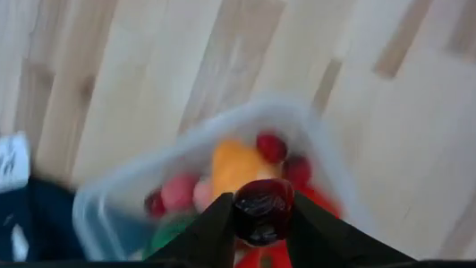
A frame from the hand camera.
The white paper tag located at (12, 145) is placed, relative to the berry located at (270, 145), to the left in this shot.
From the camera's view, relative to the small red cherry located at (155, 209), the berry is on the right.
